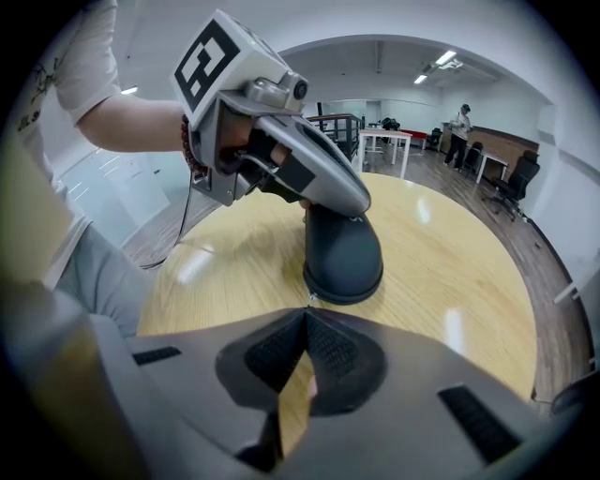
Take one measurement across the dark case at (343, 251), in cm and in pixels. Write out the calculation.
Actual size: about 8.2 cm
Endpoints: (342, 304), (345, 216)
Apparent size = sqrt((345 - 342)^2 + (304 - 216)^2) = 88 px
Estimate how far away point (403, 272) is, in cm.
13.7
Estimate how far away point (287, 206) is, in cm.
27.5
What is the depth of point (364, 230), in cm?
12.4
